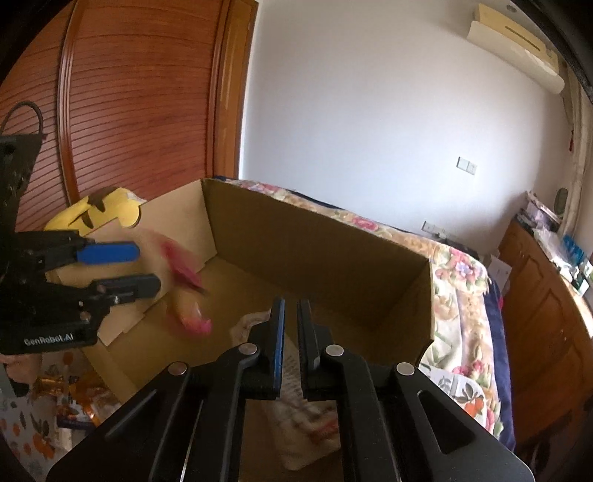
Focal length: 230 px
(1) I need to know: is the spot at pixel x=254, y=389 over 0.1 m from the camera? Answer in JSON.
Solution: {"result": false}
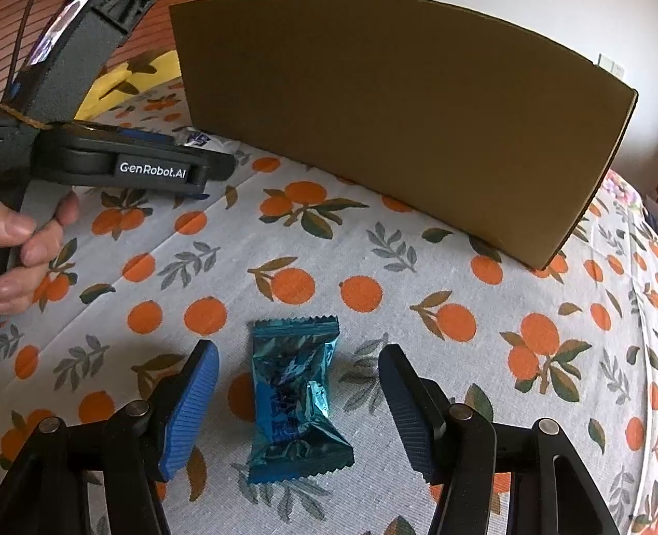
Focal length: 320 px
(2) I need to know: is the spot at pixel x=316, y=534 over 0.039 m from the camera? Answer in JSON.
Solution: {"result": true}
